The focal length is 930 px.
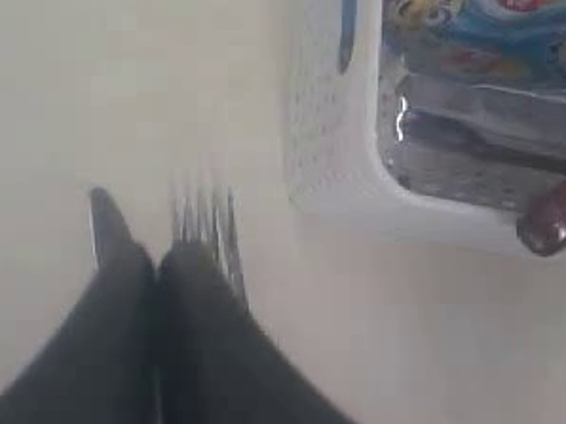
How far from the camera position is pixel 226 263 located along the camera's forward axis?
35.3 centimetres

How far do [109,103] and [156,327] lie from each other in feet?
0.861

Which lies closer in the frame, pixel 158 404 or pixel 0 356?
pixel 158 404

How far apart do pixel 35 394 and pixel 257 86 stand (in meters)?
0.296

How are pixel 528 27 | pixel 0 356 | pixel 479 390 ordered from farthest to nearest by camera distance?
pixel 479 390
pixel 528 27
pixel 0 356

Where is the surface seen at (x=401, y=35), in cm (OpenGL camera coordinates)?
(4.3, 6.4, -34.0)

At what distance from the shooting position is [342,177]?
0.305 metres

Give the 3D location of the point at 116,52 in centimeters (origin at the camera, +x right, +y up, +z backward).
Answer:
(-6.3, 6.0, -34.9)

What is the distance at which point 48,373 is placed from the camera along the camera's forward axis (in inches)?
3.25

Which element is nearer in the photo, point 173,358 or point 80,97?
point 173,358

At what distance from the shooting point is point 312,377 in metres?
0.360

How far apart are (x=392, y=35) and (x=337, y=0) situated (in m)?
0.035

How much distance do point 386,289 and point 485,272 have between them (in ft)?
0.145

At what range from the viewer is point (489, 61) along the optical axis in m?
0.354

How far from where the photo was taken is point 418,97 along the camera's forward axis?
12.53 inches

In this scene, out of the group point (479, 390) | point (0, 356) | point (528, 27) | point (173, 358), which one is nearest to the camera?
point (173, 358)

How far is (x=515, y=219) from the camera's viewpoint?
0.953 feet

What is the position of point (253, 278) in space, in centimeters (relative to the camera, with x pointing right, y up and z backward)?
(-1.1, -2.4, -35.6)

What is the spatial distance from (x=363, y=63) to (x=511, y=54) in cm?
9.8

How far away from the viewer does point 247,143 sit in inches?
14.30

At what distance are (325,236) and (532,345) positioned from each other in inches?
3.72

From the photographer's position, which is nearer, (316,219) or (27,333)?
(27,333)

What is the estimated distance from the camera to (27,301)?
325mm
